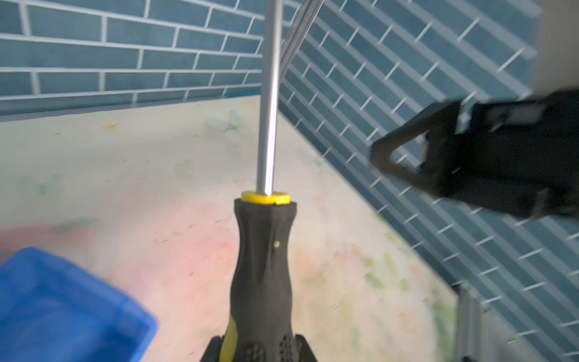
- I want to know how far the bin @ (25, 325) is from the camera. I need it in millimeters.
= 187
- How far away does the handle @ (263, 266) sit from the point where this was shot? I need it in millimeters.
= 72
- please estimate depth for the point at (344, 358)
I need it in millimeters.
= 351
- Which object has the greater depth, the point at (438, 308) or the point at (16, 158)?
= point at (438, 308)
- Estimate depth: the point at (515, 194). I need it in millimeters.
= 157
